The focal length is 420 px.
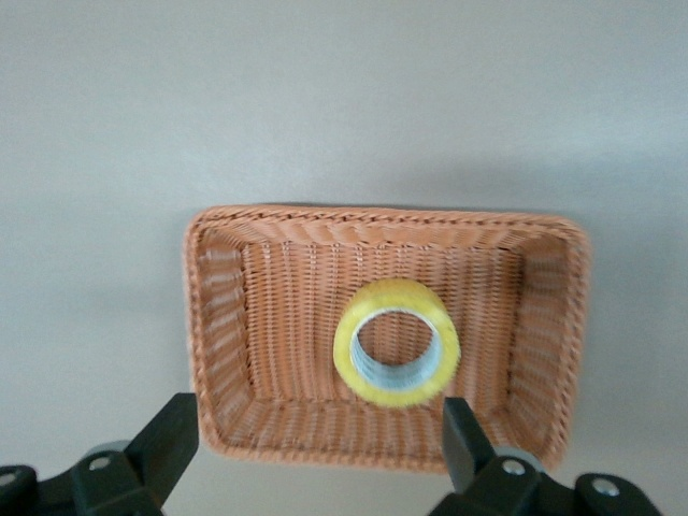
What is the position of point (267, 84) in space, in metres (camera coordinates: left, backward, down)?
(0.075, -0.388, -0.167)

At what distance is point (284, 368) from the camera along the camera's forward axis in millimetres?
444

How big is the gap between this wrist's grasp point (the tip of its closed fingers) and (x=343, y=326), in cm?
21.4

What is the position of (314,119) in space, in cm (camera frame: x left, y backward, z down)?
(3.1, -39.2, -13.4)

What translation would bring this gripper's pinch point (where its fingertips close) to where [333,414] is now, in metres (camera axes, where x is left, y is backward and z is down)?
(0.004, -0.274, 0.097)

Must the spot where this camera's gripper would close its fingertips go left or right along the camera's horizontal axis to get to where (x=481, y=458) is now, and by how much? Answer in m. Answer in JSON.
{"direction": "right", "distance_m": 0.047}

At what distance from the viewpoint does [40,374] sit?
0.467 m

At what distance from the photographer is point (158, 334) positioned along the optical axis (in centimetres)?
44.7

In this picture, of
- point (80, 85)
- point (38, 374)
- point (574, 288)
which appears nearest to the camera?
point (574, 288)

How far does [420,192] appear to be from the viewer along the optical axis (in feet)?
1.306

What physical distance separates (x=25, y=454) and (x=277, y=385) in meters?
0.323

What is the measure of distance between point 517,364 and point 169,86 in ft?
1.431

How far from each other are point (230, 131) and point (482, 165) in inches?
9.49

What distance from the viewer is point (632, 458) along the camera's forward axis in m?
0.438

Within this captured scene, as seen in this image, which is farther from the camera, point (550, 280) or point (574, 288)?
point (550, 280)

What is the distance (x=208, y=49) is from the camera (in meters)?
0.386

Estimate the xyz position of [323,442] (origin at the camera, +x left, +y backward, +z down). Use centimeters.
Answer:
(2.4, -41.0, 17.8)

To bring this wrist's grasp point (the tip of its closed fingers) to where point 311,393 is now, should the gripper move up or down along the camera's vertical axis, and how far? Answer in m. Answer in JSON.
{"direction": "down", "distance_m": 0.079}

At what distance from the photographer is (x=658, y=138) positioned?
374 mm

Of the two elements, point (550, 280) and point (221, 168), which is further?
point (221, 168)

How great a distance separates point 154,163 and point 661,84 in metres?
0.475

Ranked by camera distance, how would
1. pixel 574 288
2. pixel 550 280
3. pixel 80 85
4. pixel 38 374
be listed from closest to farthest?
pixel 574 288 → pixel 550 280 → pixel 80 85 → pixel 38 374

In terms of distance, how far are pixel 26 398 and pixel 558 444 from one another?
568mm

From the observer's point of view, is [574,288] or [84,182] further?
[84,182]

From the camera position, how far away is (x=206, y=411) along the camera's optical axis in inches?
15.69

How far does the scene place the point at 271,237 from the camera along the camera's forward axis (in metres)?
0.401

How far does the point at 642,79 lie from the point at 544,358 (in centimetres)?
26.4
